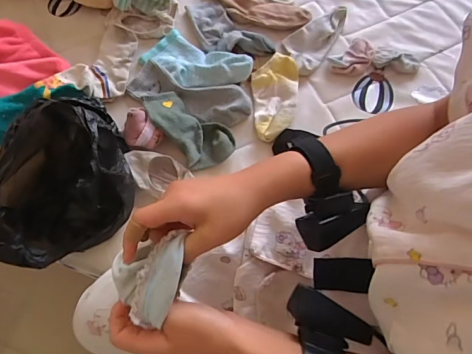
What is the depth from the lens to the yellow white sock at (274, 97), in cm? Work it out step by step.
Opposite edges: (275, 53), (274, 139)
Real size across the line of sight ≈ 14.8 cm
Size in the image = √((275 - 274)² + (139 - 53)²) = 86 px
Focal length ≈ 380 px
Distance = focal length × real size / size in the image = 380 × 14.8 / 86 = 65.4 cm
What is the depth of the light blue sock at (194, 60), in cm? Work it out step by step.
Opposite edges: (150, 48), (243, 81)
Real size across the line of sight ≈ 17.4 cm
Size in the image = √((243 - 150)² + (81 - 48)²) = 99 px
Distance = focal length × real size / size in the image = 380 × 17.4 / 99 = 66.8 cm
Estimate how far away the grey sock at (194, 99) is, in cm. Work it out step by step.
Opposite edges: (132, 79), (251, 112)
Real size across the line of sight ≈ 21.1 cm
Size in the image = √((251 - 132)² + (112 - 79)²) = 123 px
Distance = focal length × real size / size in the image = 380 × 21.1 / 123 = 65.2 cm
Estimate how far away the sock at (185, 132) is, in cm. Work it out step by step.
Opposite edges: (161, 93), (218, 165)
Real size across the line of sight ≈ 15.0 cm
Size in the image = √((218 - 161)² + (165 - 93)²) = 92 px
Distance = focal length × real size / size in the image = 380 × 15.0 / 92 = 62.0 cm
